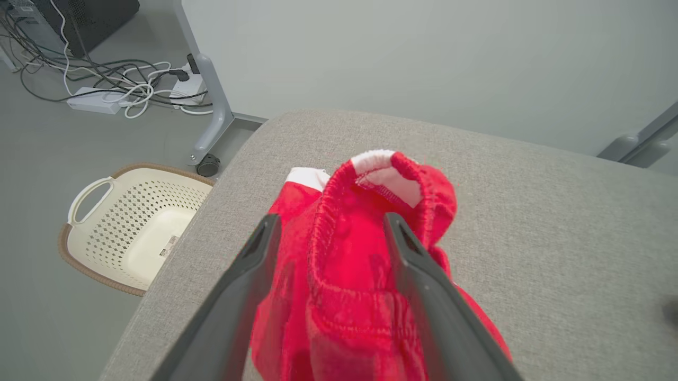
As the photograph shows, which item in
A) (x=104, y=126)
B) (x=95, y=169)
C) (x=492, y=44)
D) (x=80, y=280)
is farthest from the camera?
(x=104, y=126)

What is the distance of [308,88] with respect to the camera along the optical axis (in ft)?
1.97

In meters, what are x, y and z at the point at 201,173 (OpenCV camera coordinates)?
(-0.372, -0.028, 0.705)

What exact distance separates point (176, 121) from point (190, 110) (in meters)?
0.06

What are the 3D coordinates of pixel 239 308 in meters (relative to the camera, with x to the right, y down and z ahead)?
(-0.025, 0.031, 0.065)

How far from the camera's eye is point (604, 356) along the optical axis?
0.535 ft

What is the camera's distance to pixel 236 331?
6.1 centimetres

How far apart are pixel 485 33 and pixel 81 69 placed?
1.43m

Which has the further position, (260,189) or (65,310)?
(65,310)

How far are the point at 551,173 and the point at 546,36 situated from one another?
280mm

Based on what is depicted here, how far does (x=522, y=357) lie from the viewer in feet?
0.54

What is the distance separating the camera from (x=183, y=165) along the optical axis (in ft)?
2.40

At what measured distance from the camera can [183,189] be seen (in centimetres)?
56.4

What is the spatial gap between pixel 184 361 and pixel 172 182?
60.6cm

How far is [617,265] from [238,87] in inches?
28.73

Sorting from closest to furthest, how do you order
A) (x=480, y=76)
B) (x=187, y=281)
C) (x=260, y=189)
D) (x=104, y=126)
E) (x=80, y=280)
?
(x=187, y=281), (x=260, y=189), (x=480, y=76), (x=80, y=280), (x=104, y=126)

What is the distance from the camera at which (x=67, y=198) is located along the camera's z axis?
66.9cm

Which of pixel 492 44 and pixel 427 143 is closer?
pixel 427 143

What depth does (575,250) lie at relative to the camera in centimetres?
21.1

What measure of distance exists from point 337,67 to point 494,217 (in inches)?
17.16

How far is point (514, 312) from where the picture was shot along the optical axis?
181 mm

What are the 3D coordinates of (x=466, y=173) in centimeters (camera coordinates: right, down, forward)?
(13.0, -1.0, 26.5)

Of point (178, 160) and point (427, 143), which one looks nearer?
point (427, 143)
